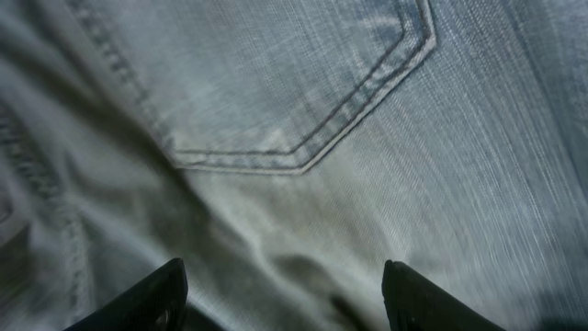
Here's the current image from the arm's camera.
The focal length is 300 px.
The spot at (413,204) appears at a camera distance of 11.6 centimeters.
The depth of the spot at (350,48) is 10.6 centimeters.
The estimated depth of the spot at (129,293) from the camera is 6.8 centimeters.
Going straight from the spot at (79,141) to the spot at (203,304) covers 10.8 centimeters.
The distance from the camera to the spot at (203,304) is 15.6 centimeters.
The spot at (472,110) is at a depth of 10.0 centimeters.
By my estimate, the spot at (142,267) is 16.2 centimeters from the camera.
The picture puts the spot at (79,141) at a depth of 15.5 centimeters.
